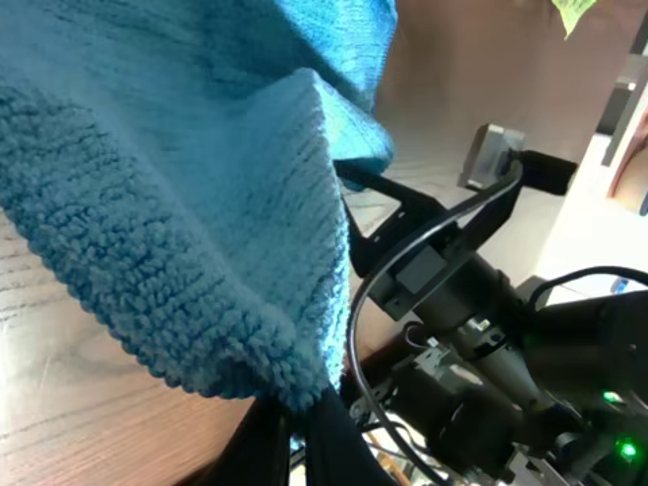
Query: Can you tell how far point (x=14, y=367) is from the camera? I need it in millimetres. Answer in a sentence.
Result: Point (x=14, y=367) is at a depth of 202 mm.
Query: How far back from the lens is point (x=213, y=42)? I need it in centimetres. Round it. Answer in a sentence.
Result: Point (x=213, y=42) lies at roughly 21 cm from the camera.
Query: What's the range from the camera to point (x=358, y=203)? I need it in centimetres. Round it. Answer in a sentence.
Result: The depth of point (x=358, y=203) is 36 cm.
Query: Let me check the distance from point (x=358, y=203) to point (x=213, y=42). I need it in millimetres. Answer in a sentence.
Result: The distance separating point (x=358, y=203) and point (x=213, y=42) is roughly 182 mm.
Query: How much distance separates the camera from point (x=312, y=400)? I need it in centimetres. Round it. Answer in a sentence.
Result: Relative to the camera, point (x=312, y=400) sits at a depth of 8 cm.
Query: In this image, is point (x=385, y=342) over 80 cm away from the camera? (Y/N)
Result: N
